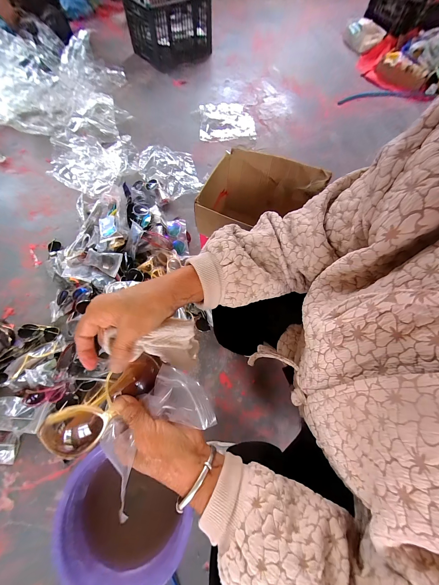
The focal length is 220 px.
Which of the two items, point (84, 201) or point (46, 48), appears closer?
point (84, 201)

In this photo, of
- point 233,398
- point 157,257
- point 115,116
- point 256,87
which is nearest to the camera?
point 233,398

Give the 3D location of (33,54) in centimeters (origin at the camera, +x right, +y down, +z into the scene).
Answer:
(-89.0, -114.2, 104.9)

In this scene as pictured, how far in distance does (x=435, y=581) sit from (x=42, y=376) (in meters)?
0.86

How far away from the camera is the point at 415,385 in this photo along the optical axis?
136 millimetres

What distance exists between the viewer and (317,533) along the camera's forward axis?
192 millimetres

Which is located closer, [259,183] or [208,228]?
[208,228]

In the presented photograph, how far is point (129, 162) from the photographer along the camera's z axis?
1058 millimetres

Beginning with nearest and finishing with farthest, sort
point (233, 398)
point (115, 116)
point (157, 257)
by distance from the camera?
point (233, 398)
point (157, 257)
point (115, 116)

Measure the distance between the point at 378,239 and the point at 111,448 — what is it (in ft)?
1.03

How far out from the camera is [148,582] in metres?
0.46

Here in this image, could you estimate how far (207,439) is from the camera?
62.1 centimetres

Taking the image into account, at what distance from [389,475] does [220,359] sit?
0.60 meters

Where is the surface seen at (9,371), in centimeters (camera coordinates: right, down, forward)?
(-64.7, 24.4, 67.5)

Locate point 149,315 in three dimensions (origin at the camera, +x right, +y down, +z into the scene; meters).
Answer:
(-0.073, 0.024, 0.228)

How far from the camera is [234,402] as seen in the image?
0.67m

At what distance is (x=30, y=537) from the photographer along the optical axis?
0.55m

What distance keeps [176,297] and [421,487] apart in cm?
22.8

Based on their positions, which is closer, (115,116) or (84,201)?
(84,201)

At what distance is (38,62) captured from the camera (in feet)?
3.52

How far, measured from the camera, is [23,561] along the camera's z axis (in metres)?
0.54

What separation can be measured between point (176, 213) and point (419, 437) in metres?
0.99

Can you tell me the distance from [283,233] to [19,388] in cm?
88.0
